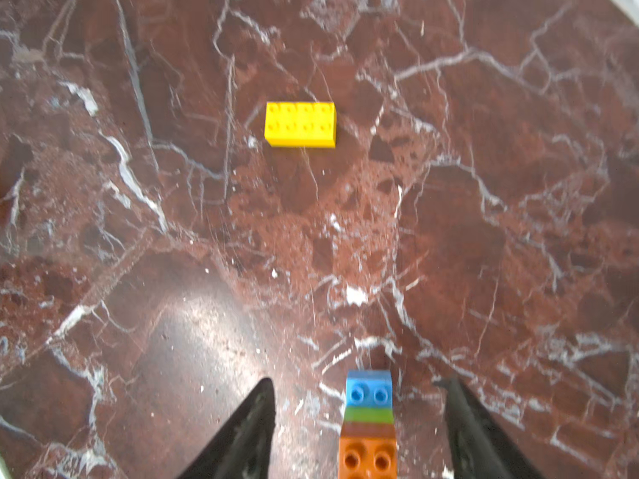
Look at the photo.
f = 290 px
Operator: sideways offset the small orange lego brick at (366, 439) vs gripper
(Unit: m) Count right as positive.
Robot: 0.004
Operator: quick check: the yellow brick at (301, 125) left or right of the tool tip
Robot: left
Operator: Is the green brick at (357, 414) positioned less than 0.04 m from the arm's fingertips? Return a boolean.
Robot: false
Operator: Forward gap along the gripper's axis between gripper tips and the small orange lego brick at (366, 439) in m?
Robot: 0.031
Operator: How far ahead of the fingertips is the yellow brick at (301, 125), measured along the gripper's pointing direction in m?
Robot: 0.213
